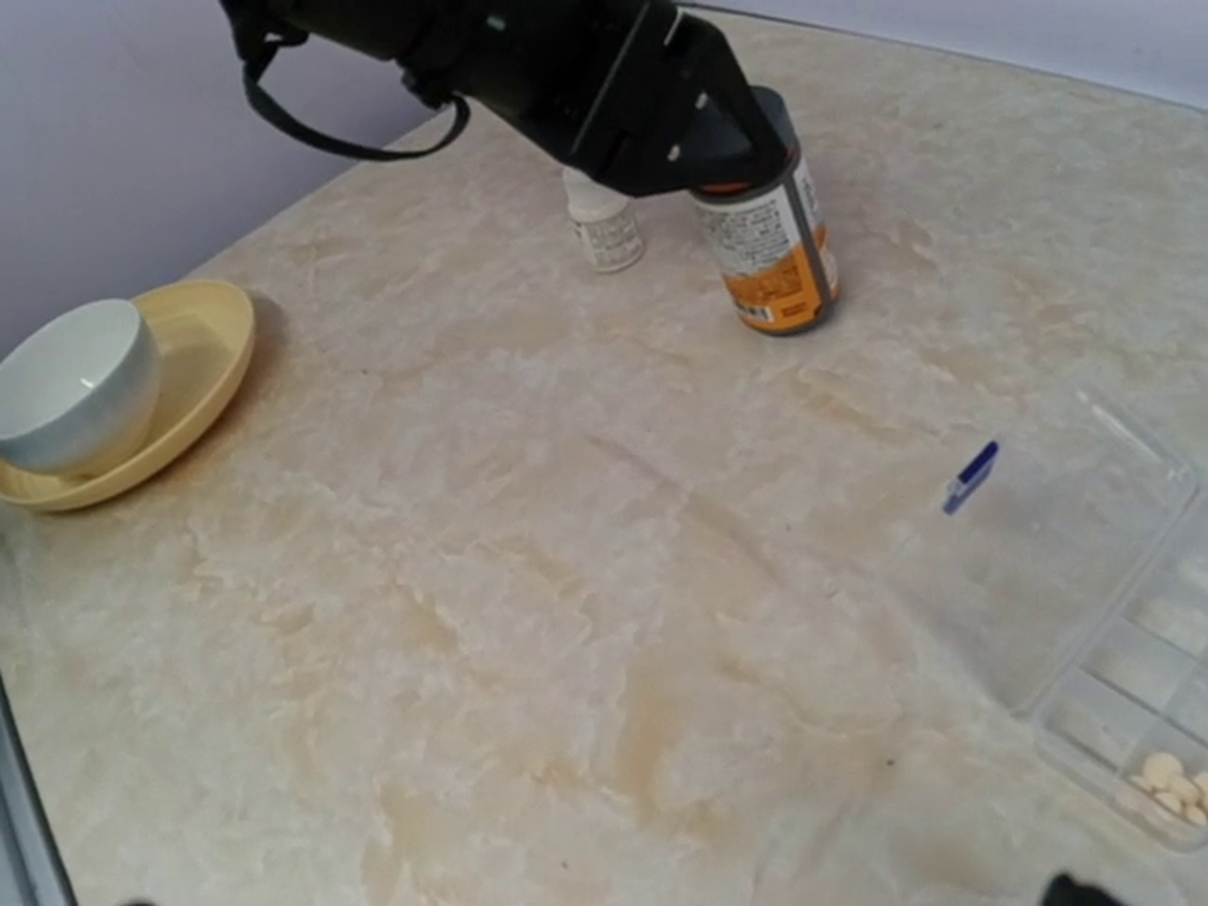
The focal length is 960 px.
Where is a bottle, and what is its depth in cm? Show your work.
Pixel: (601, 212)
Opposite edges: (575, 224), (631, 208)
Span in pixels = sqrt((631 - 575)^2 + (224 - 208)^2) = 58 px
True span: about 3.2 cm
Distance from the camera = focal length * true span / span in pixels = 960 * 3.2 / 58 = 53.0 cm
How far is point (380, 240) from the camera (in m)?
0.641
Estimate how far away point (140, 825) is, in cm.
35.5
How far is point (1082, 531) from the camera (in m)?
0.337
